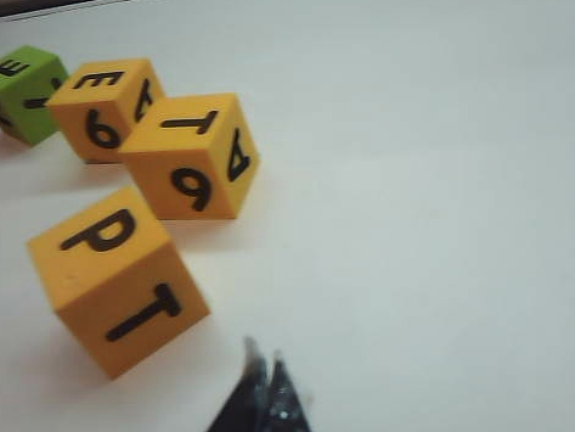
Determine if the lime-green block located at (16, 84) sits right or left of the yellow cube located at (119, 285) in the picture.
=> left
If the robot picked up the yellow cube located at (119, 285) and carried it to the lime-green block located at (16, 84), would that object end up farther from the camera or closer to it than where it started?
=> farther
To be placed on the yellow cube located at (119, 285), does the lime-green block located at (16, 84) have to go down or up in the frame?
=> down
